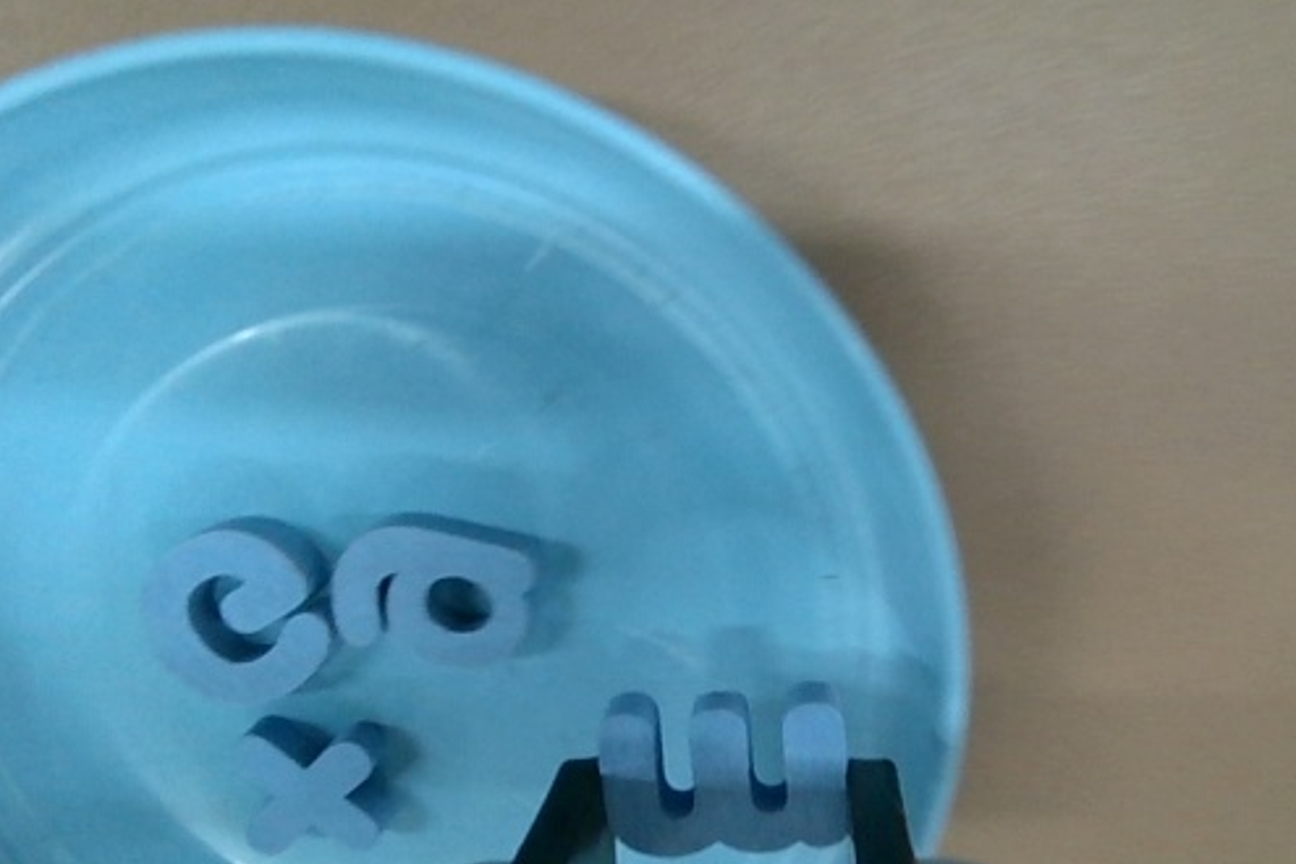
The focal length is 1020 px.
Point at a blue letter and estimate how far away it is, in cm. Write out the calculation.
Position in the image: (729, 768)
Edges: (719, 692), (728, 846)
Size in the image = √((728 − 719)² + (846 − 692)²) = 154 px
Physical size ≈ 2.2 cm
Depth = focal length × physical size / size in the image = 1020 × 2.2 / 154 = 14.6 cm
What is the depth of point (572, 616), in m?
0.180
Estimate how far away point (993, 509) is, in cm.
18.0
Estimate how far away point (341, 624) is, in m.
0.171
